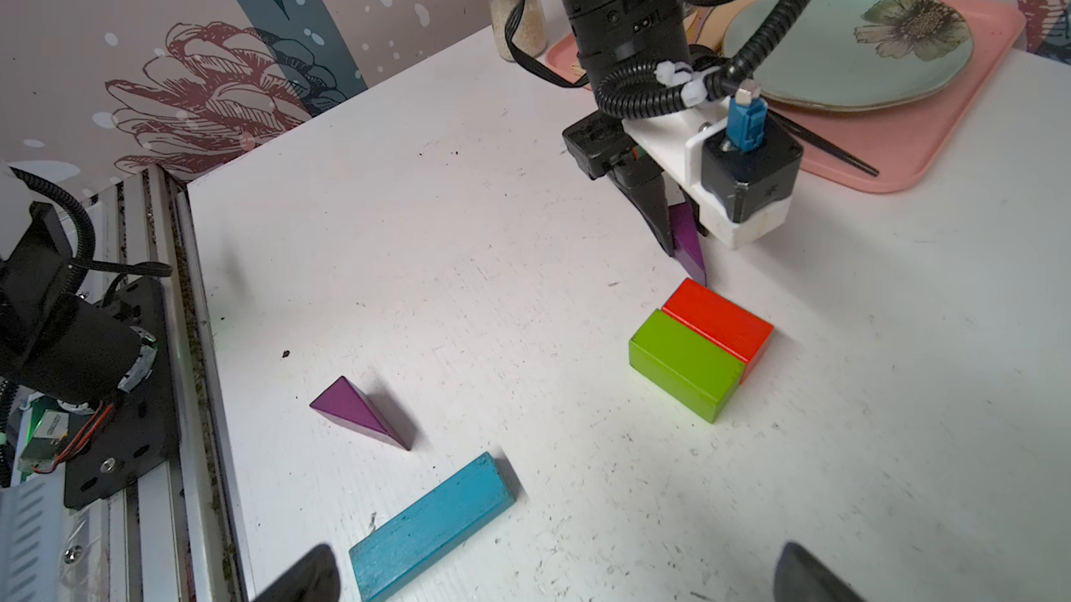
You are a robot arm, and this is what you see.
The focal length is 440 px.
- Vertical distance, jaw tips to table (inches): 6
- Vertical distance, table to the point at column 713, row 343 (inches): 1
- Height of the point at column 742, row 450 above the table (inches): 0
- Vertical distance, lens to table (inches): 10
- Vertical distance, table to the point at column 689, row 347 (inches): 1
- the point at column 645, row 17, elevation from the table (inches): 6
